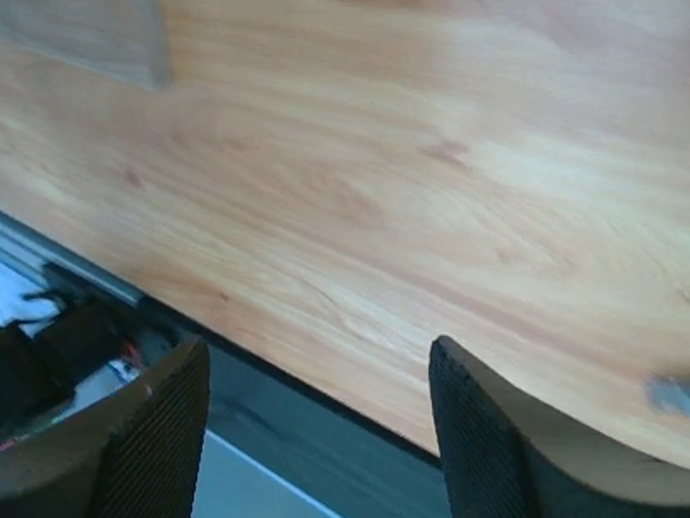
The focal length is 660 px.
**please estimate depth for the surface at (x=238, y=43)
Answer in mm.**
Around 324 mm.

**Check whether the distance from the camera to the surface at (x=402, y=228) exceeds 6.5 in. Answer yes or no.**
Yes.

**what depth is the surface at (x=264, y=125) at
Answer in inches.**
Around 13.6 in.

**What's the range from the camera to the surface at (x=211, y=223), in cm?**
Around 42.6 cm.

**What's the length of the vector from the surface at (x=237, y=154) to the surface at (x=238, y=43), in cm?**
Around 6.8 cm.

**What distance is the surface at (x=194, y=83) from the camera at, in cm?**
Around 36.2 cm.

